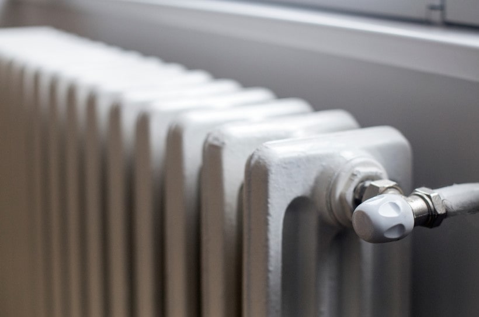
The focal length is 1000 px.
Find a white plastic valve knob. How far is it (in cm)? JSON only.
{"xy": [383, 219], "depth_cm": 67.5}
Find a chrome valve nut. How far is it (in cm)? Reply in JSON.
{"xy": [432, 206], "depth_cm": 72.5}
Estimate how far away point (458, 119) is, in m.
0.88
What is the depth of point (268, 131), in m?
0.87
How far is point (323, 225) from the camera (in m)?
0.79
